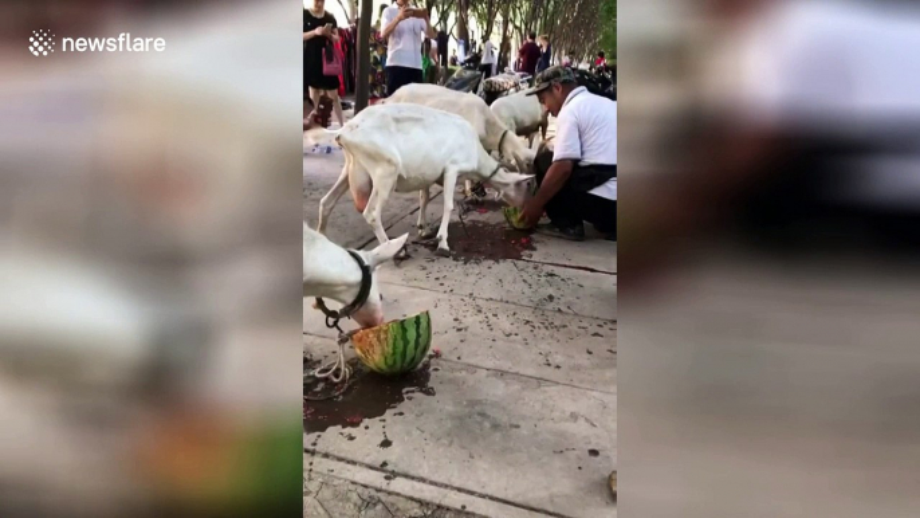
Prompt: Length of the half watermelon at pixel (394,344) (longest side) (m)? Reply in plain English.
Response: The longest measurement of the half watermelon at pixel (394,344) is around 0.26 meters.

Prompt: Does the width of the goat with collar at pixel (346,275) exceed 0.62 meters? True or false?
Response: false

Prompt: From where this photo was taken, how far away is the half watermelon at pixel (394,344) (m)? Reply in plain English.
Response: The half watermelon at pixel (394,344) sits 3.46 meters from the camera.

